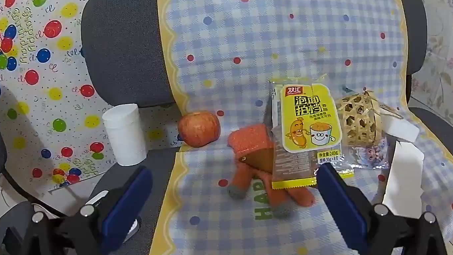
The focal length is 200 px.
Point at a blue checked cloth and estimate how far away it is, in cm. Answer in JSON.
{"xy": [268, 246], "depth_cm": 20.7}
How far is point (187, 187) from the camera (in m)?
0.308
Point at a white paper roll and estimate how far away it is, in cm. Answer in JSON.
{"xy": [125, 135], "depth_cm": 33.2}
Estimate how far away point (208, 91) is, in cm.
39.0
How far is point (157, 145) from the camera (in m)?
0.609
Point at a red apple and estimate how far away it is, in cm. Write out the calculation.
Pixel: (199, 132)
Edges: (178, 133), (220, 125)
Apparent span = √((220 - 178)² + (133 - 125)²) = 43 px
Real span ≈ 8.1 cm
Distance = focal length · real span / apparent span = 200 · 8.1 / 43 = 37.7 cm
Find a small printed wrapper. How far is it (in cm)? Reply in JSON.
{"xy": [372, 156], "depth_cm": 28.1}
